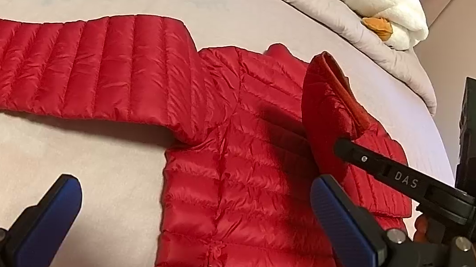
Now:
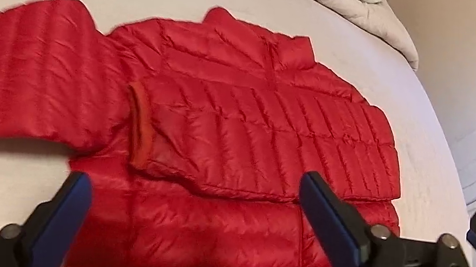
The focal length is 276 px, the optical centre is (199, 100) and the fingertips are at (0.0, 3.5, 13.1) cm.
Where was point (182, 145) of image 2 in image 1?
[256, 150]
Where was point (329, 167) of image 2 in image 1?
[360, 186]
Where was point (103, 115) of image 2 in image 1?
[204, 117]
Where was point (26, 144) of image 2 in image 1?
[136, 132]
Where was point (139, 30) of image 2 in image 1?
[222, 55]
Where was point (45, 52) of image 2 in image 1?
[165, 60]
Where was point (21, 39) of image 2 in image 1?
[138, 44]
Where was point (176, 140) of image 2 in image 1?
[253, 145]
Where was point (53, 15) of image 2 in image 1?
[166, 30]
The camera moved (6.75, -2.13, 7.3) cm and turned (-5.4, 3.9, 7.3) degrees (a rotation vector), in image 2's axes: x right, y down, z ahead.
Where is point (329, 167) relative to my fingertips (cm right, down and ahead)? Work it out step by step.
Same point in image 1: (360, 186)
Lens distortion: too large to triangulate
Depth ≈ 28.6 cm
Right of the camera ≈ 15.0 cm
Down from the camera ≈ 7.7 cm
From the fingertips = (right, down, depth) − fingertips = (15.0, 7.7, 28.6) − (0.0, 3.5, 13.1) = (15.0, 4.2, 15.5) cm
Between the fingers? no
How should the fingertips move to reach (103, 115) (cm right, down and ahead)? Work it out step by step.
Same point in image 1: (204, 117)
Lens distortion: small
Without the rotation = (204, 117) rotated by (5.4, -3.9, -7.3) degrees = (186, 91)
Shift in x = 186 − 103 = 83 px
Pixels from centre = 186 − 199 = -13 px
Depth = (focal length × move right − pixels from centre × move ahead) / shift = (276 × 6.75 − (-13) × 7.3) / 83 = (1863 − (-94.9)) / 83 = 1957.9 / 83 = 23.6 cm
Right of the camera ≈ -8.6 cm
Down from the camera ≈ 1.3 cm
From the fingertips = (right, down, depth) − fingertips = (-8.6, 1.3, 23.6) − (0.0, 3.5, 13.1) = (-8.6, -2.2, 10.5) cm
Between the fingers? no
